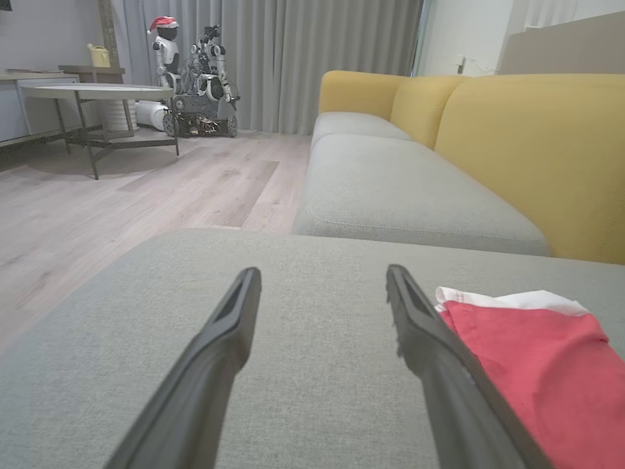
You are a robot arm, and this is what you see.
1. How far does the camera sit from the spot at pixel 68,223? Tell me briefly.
About 1.29 metres from the camera.
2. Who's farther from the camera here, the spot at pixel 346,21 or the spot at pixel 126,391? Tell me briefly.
The spot at pixel 346,21, I'd say.
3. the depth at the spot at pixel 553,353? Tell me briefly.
Approximately 0.22 metres.
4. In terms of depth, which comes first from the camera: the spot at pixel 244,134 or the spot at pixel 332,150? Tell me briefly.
That would be the spot at pixel 332,150.
